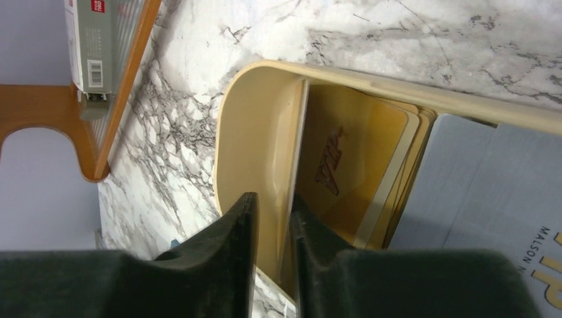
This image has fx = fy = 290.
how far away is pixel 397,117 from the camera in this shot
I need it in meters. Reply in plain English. Along the camera's viewing axis, pixel 397,117 is 0.116 meters out.
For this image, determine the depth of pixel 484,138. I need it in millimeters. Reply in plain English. Seen from the camera, pixel 484,138 lies at a depth of 94 millimeters.
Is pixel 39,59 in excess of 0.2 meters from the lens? yes
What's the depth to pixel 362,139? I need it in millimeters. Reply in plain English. The distance from the camera to pixel 362,139 is 128 millimeters.
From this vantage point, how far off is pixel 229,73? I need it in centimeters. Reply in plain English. Looking through the camera, pixel 229,73 is about 21.4 centimeters away.
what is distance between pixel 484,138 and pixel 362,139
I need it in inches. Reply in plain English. The 3D distance between pixel 484,138 and pixel 362,139 comes to 1.8 inches.
